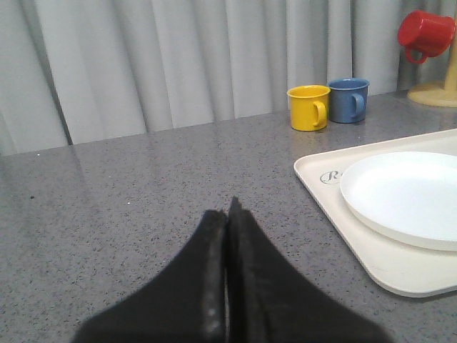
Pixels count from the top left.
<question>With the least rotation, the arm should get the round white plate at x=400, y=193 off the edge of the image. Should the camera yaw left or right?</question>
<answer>left</answer>
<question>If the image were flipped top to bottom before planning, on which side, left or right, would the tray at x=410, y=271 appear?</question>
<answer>right</answer>
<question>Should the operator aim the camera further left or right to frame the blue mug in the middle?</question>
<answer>right</answer>
